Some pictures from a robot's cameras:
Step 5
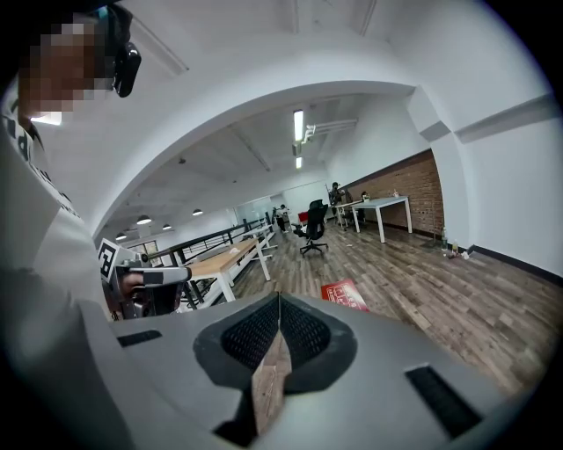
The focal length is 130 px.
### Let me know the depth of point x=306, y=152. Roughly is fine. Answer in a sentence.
The depth is 4.8 m.

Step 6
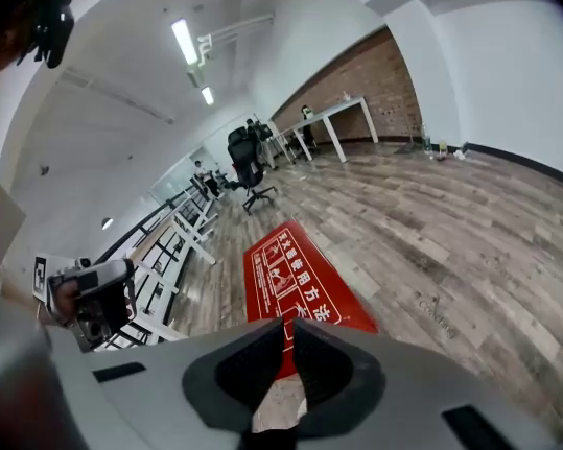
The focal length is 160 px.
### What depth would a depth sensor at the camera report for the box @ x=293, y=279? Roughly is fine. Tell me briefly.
Maybe 0.3 m.

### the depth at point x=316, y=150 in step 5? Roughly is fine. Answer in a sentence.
That's 4.8 m.

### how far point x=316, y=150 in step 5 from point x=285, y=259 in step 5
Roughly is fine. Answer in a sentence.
I get 4.4 m.

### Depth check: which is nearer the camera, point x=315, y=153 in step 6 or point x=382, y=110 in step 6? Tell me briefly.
Going with point x=382, y=110 in step 6.

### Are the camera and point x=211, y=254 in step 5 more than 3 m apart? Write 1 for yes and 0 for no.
0

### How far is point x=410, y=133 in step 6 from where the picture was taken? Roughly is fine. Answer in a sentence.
That's 1.5 m.

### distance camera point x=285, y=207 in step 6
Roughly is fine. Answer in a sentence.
It's about 1.9 m away.

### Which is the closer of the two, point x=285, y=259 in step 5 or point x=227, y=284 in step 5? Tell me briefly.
point x=227, y=284 in step 5

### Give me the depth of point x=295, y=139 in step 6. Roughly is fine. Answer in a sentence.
The depth is 3.2 m.

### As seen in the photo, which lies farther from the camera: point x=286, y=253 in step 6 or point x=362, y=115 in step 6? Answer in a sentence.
That would be point x=362, y=115 in step 6.

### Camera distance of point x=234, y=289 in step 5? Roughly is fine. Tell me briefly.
2.1 m or so.

